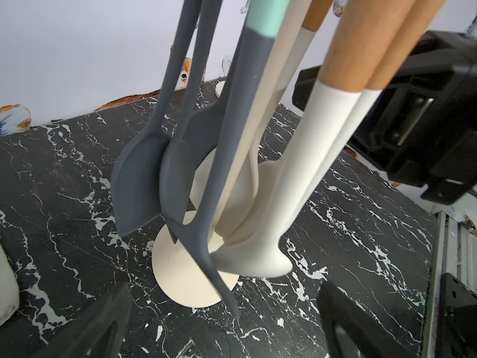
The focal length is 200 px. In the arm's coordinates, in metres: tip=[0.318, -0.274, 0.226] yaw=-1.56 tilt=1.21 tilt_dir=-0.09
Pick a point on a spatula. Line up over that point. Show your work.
Spatula: at (368, 20)
Spot straight below the gripper: (181, 341)
Offset right in the image ≈ 0.013 m
Offset up in the image ≈ 0.038 m
Image right, in the arm's axes = (cos(yaw), sin(yaw)) = (cos(-1.56), sin(-1.56)) = (0.011, -1.000)
Image up, in the arm's axes = (-sin(yaw), cos(yaw)) = (1.000, 0.011)
Move = offset right × image right + offset up × image up = 0.013 × (0.011, -1.000) + 0.038 × (1.000, 0.011) = (0.038, -0.013) m
New position = tip + move = (0.318, -0.274) + (0.038, -0.013) = (0.356, -0.287) m
Distance to move = √(0.038² + (-0.013)²) = 0.040 m
Already lined up (within 0.02 m)? 0.040 ≥ 0.02, so no
